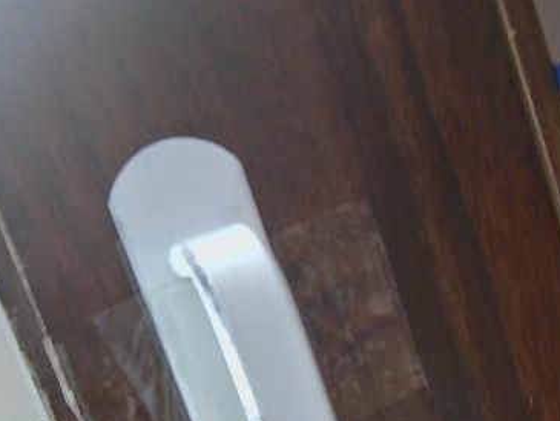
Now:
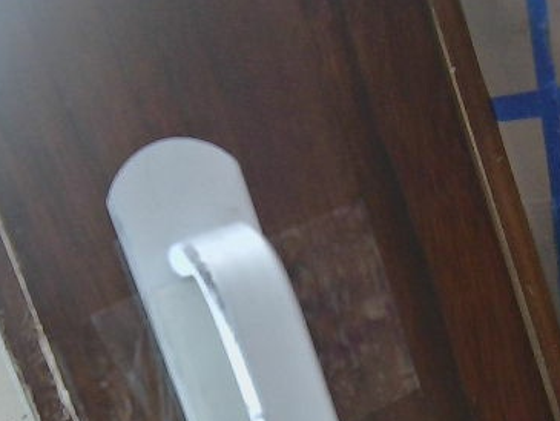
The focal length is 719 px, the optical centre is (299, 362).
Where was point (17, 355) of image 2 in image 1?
[32, 358]
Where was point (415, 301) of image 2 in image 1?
[468, 293]
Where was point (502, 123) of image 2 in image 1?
out of view
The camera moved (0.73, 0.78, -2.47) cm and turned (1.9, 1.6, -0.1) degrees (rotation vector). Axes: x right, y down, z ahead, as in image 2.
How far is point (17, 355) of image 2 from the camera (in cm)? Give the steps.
Match in image 1: (32, 358)
Lens distortion: small
With the camera's turn undone = (32, 358) rotated by (-1.9, -1.6, 0.1) degrees = (9, 381)
Shift in y = 381 - 355 = 26 px
Pixels from centre = 381 - 362 = 19 px
Depth = (focal length * move down - pixels from centre * move ahead) / shift = (719 * 0.78 - 19 * (-2.47)) / 26 = (560.82 - (-46.93)) / 26 = 607.75 / 26 = 23.4 cm
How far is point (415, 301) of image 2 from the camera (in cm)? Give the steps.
Match in image 1: (468, 293)
Lens distortion: small
With the camera's turn undone = (468, 293) rotated by (-1.9, -1.6, 0.1) degrees = (447, 318)
Shift in x = 447 - 415 = 32 px
Pixels from centre = 447 - 299 = 148 px
Depth = (focal length * move right - pixels from centre * move ahead) / shift = (719 * 0.73 - 148 * (-2.47)) / 32 = (524.87 - (-365.56)) / 32 = 890.43 / 32 = 27.8 cm
